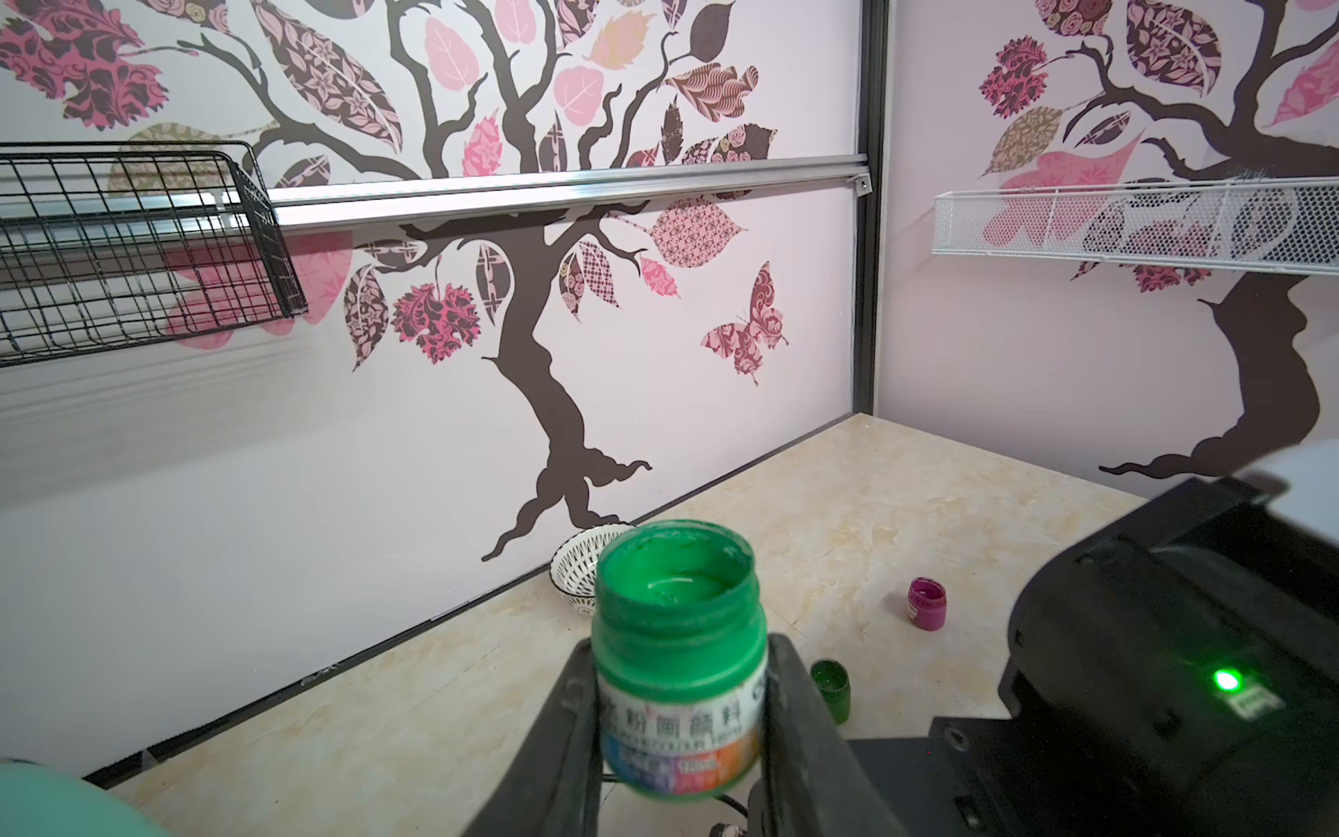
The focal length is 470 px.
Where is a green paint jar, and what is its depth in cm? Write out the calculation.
Location: (681, 623)
Edges: (595, 660), (766, 660)
Size in the image = 766 - 595 = 171 px
Actual size ≈ 2.9 cm
Depth = focal length × actual size / size in the image = 470 × 2.9 / 171 = 8.0 cm
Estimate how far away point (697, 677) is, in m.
0.07
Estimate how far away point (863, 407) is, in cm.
95.4
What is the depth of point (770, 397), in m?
0.82
